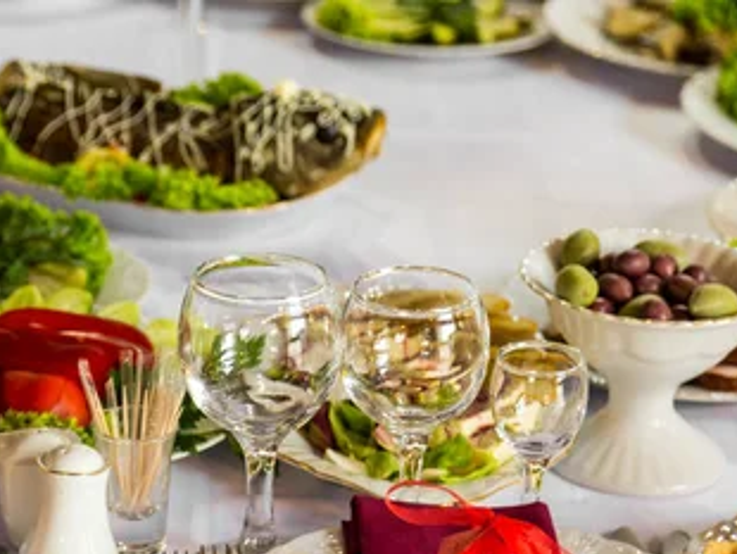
[request] What's the distance from my viewpoint to the food on plate at (162, 143)? Reply in plain English.
[reply] The distance between the lens and the food on plate at (162, 143) is 2.1 metres.
[request] The white bowl at (650, 369) — depth? Reply in plain English.
[reply] The distance from the camera to the white bowl at (650, 369) is 1.6 metres.
[request] Quick check: how far is the white bowl at (650, 369) from the wine glass at (260, 360)? Reply in plain English.
[reply] The 3D distance between the white bowl at (650, 369) and the wine glass at (260, 360) comes to 0.3 metres.
[request] Compute the depth of the wine glass at (260, 360) in camera coordinates. Reply in plain English.
[reply] The wine glass at (260, 360) appears at a camera distance of 1.4 metres.
[request] Find the depth of point (134, 531). Reply in plain English.
[reply] The camera's distance to point (134, 531) comes out to 1.5 metres.
[request] What's the distance between point (490, 548) and the food on plate at (162, 143)? Reply in plain English.
[reply] The distance from point (490, 548) to the food on plate at (162, 143) is 0.8 metres.
[request] If you measured from the camera, would point (557, 426) or point (619, 22) be closer? Reply in plain English.
[reply] In the depth comparison of point (557, 426) and point (619, 22), the closer one is point (557, 426).
